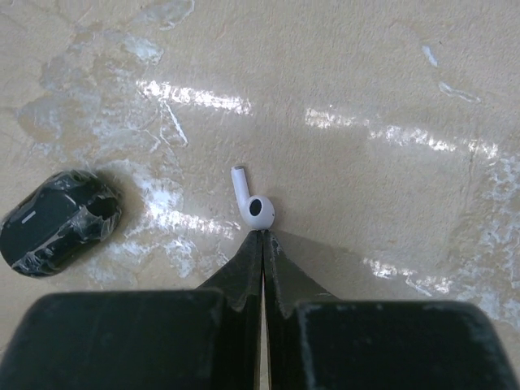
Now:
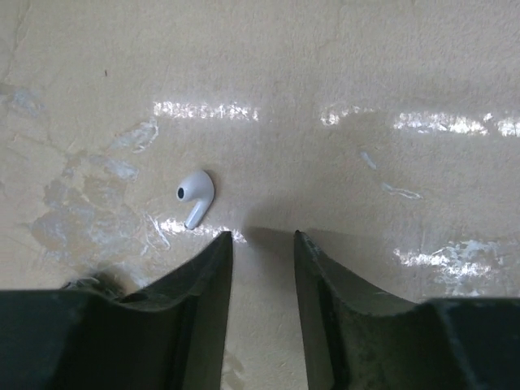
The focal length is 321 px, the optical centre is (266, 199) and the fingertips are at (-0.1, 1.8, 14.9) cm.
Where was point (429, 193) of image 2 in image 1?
[490, 98]
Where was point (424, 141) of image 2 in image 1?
[494, 38]
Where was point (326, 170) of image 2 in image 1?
[381, 64]
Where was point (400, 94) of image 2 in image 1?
out of view
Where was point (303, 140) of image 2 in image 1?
[361, 27]
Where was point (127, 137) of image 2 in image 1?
[156, 11]
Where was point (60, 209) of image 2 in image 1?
[58, 92]
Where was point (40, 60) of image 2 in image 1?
out of view
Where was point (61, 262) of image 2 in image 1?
[50, 158]
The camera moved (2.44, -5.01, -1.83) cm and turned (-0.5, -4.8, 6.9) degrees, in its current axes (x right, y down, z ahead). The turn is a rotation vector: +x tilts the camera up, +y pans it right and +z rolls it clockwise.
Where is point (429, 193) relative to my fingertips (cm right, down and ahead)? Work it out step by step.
Match in image 1: (490, 98)
Lens distortion: small
Corrected for the turn = (490, 98) rotated by (0.5, 4.8, -6.9) degrees = (518, 59)
Parallax in y = 59 − 193 = -134 px
Pixels from centre = 59 − 199 = -140 px
Depth = (focal length × move down − pixels from centre × move ahead) / parallax = (321 × (-5.01) − (-140) × (-1.83)) / (-134) = (-1608.21 − 256.2) / (-134) = -1864.41 / (-134) = 13.9 cm
Right of the camera = (x − centre x) × depth / focal length = (429 − 266) × 13.9 / 321 = 7.1 cm
Down from the camera = (y − centre y) × depth / focal length = (193 − 199) × 13.9 / 321 = -0.3 cm
Offset = (right, down, depth) − fingertips = (7.1, -0.3, 13.9) − (-0.1, 1.8, 14.9) = (7.2, -2.1, -1.0) cm
Between the fingers? no
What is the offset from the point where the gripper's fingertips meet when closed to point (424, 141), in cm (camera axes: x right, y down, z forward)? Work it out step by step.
Match in image 1: (494, 38)
Lens distortion: small
Corrected for the turn = (494, 38) rotated by (0.5, 4.8, -6.9) degrees = (515, -6)
Parallax in y = -6 − 141 = -147 px
Pixels from centre = -6 − 199 = -205 px
Depth = (focal length × move down − pixels from centre × move ahead) / parallax = (321 × (-5.01) − (-205) × (-1.83)) / (-147) = (-1608.21 − 375.15) / (-147) = -1983.36 / (-147) = 13.5 cm
Right of the camera = (x − centre x) × depth / focal length = (424 − 266) × 13.5 / 321 = 6.6 cm
Down from the camera = (y − centre y) × depth / focal length = (141 − 199) × 13.5 / 321 = -2.4 cm
Offset = (right, down, depth) − fingertips = (6.6, -2.4, 13.5) − (-0.1, 1.8, 14.9) = (6.7, -4.2, -1.4) cm
Between the fingers? no
